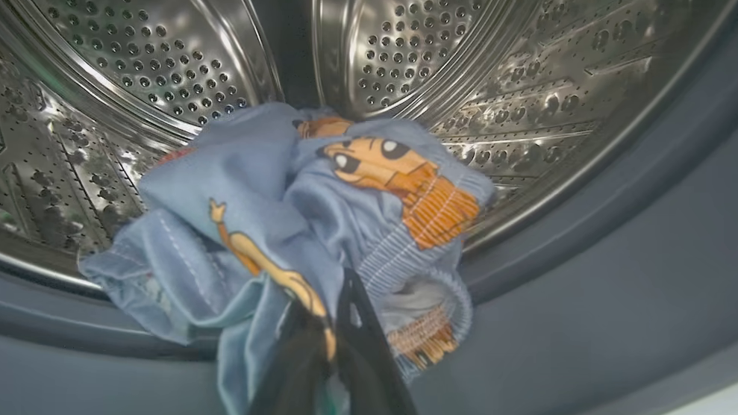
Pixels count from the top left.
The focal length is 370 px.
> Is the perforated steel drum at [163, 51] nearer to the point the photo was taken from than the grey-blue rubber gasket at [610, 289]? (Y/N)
N.
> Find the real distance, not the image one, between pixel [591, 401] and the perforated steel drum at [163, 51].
Around 39.6 cm.
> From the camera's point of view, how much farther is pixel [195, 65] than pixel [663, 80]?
Around 20.2 cm.
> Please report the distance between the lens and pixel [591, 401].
Around 11.5 cm.
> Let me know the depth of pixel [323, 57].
Around 35.1 cm.
